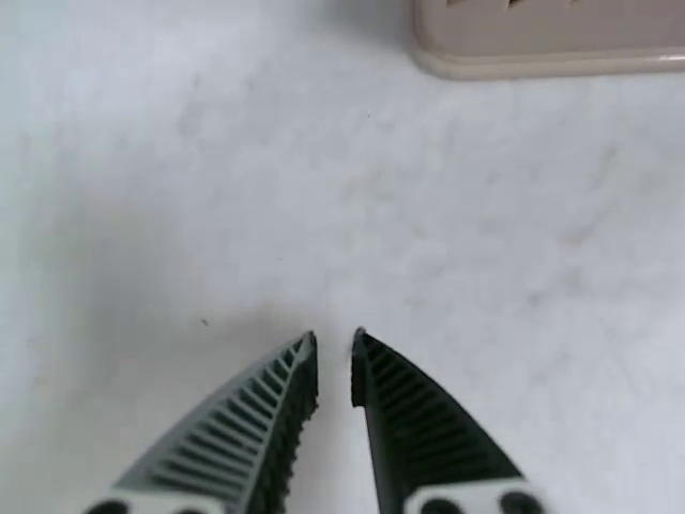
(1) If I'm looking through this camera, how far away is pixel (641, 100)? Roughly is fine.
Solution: 14 centimeters
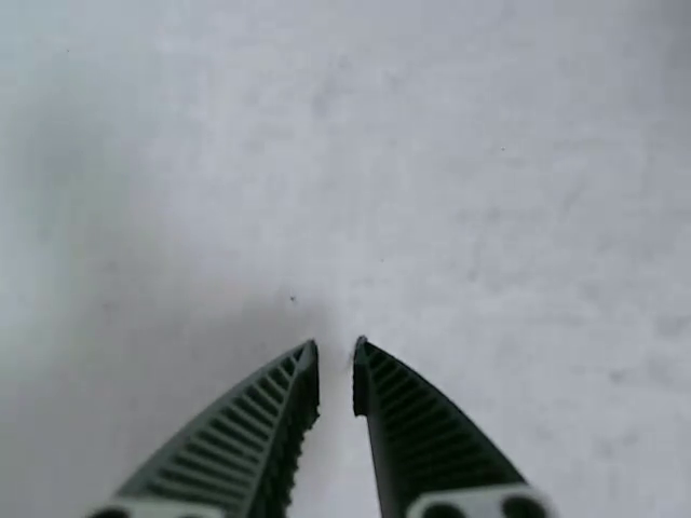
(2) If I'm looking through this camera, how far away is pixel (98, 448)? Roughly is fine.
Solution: 14 centimeters
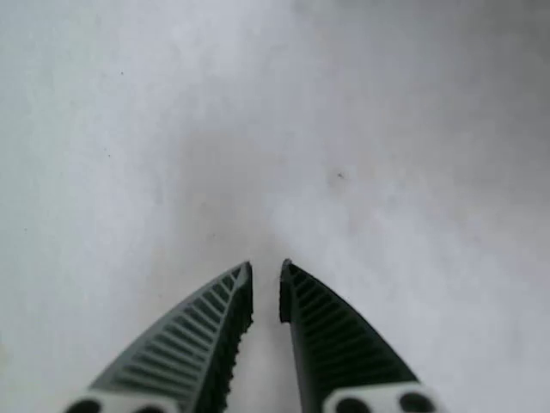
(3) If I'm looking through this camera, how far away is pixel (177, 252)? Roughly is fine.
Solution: 16 centimeters
